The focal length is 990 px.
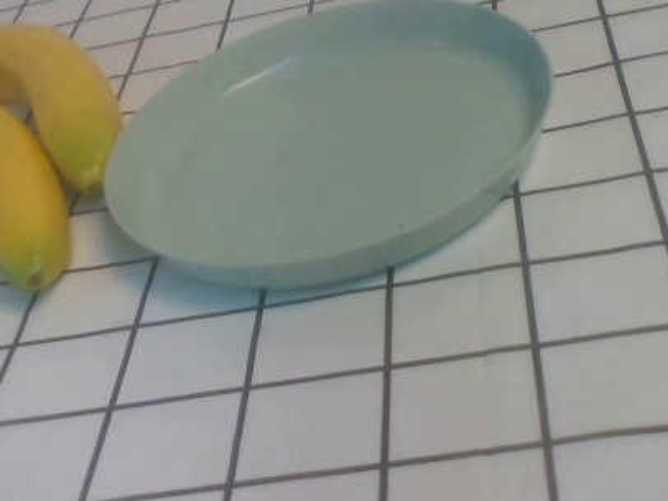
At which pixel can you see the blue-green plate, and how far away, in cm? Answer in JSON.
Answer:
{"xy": [324, 140], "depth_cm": 44.8}

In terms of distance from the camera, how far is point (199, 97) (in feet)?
1.60

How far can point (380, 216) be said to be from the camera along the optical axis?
0.39 meters

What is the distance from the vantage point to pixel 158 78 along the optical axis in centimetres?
55.8

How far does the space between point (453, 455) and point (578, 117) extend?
0.621 ft

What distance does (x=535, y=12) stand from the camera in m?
0.51

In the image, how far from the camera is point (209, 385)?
34.9 cm

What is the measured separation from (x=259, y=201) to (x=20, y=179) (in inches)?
3.72

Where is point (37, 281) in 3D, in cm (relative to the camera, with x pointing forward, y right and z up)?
(40.0, -11.5, -1.3)

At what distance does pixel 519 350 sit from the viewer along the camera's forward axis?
1.063 ft

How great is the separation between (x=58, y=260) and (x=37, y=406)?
0.07m

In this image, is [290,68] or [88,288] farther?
[290,68]

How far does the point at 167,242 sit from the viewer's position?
0.41m

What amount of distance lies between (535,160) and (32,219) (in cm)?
20.2

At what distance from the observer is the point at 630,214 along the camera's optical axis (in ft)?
1.20

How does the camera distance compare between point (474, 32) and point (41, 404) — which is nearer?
point (41, 404)

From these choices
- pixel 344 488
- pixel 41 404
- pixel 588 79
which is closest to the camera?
pixel 344 488

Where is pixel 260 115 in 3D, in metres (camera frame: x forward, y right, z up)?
(0.478, -0.034, 0.063)
